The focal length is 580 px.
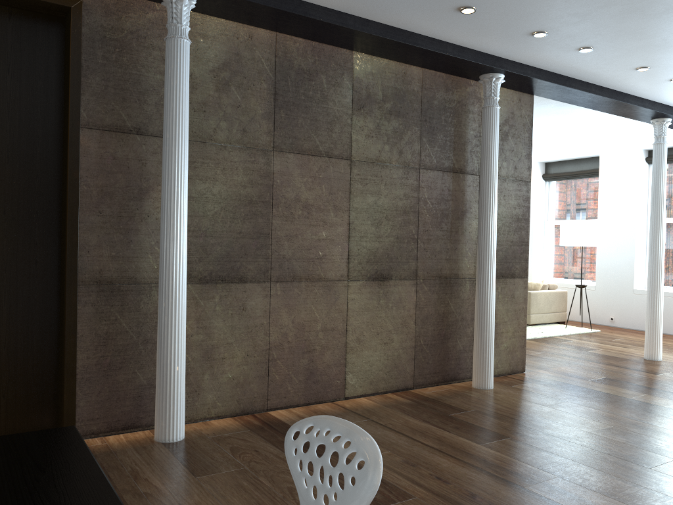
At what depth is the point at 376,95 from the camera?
4.98 metres

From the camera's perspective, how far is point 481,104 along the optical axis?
5666 millimetres

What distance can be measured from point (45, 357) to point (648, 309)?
21.4ft

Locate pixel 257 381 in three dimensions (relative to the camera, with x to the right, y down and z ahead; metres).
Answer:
(-0.60, 0.98, 4.43)

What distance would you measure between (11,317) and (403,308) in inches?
120

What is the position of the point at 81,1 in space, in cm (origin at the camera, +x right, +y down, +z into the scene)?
(-161, -158, 368)

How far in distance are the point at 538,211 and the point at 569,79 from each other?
6015 millimetres

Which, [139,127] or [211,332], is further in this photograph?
[211,332]

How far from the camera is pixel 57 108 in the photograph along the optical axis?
151 inches

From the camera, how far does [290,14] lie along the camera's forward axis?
4050 millimetres

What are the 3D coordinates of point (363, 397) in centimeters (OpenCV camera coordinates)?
(23, 124, 498)

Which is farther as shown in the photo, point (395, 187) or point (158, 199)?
point (395, 187)

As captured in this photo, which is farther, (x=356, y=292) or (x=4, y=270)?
(x=356, y=292)

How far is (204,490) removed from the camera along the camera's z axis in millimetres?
3057

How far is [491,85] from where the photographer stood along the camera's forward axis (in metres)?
5.34

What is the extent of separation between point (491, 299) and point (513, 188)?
129 cm

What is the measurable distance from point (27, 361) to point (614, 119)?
7.15 metres

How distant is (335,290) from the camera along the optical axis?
189 inches

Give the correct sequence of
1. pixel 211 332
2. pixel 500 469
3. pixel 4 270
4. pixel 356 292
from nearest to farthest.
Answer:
pixel 500 469, pixel 4 270, pixel 211 332, pixel 356 292

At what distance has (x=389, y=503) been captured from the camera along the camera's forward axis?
2.96m

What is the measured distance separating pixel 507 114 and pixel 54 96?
412 centimetres

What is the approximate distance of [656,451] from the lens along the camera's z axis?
3.82 metres

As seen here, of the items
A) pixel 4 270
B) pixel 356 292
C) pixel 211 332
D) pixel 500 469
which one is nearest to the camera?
pixel 500 469
